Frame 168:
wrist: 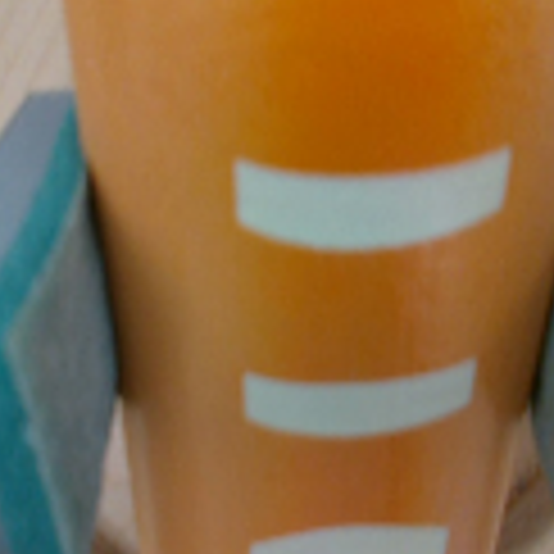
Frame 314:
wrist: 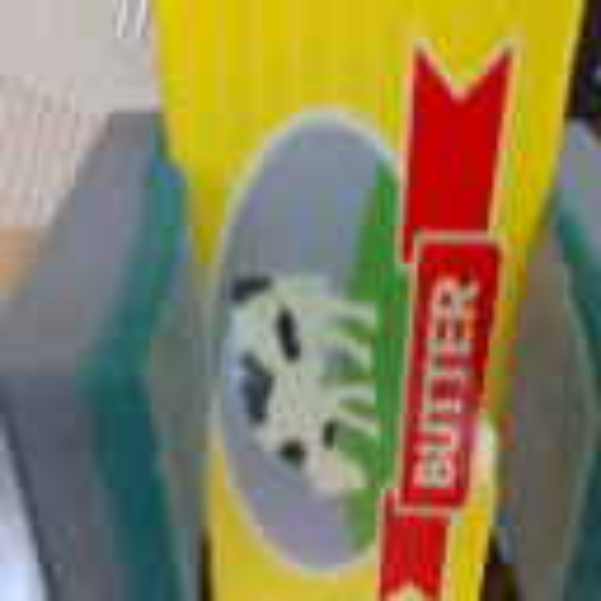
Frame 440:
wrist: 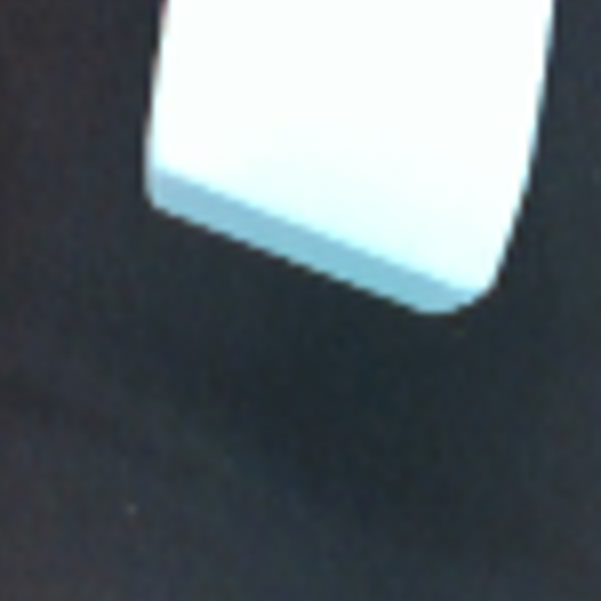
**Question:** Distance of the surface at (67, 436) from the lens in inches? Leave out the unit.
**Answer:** 9.4

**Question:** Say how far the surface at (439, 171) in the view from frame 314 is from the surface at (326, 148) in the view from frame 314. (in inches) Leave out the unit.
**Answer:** 0.5

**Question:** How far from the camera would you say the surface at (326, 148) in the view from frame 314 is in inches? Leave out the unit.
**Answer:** 2.6

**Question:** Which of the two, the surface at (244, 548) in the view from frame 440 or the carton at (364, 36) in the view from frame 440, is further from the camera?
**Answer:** surface at (244, 548) in the view from frame 440

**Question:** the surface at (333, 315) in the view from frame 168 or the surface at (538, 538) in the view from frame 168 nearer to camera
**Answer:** surface at (333, 315) in the view from frame 168

